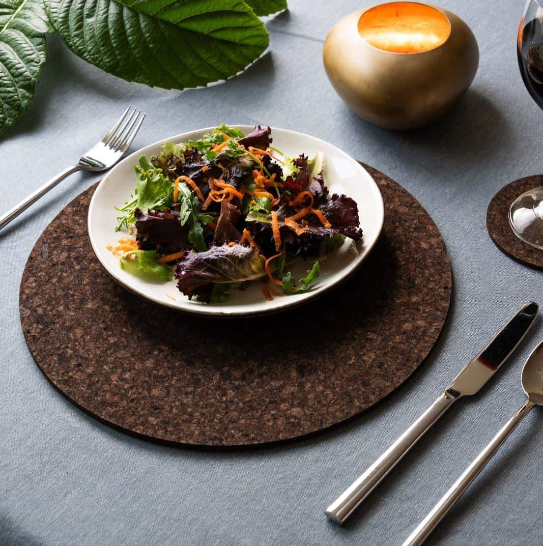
Operator: is the round cork placemat seen at (236, 354) more distant from the lens than the spot at (135, 172)
A. No
B. Yes
Robot: A
Operator: Estimate the distance that separates the salad seen at (230, 216) and the white ceramic bowl seen at (252, 295).
A. 14 cm
B. 6 cm
Robot: B
Operator: Say which is nearer to the lens: the salad seen at (230, 216) or the knife handle seen at (387, 461).
A. the knife handle
B. the salad
Robot: A
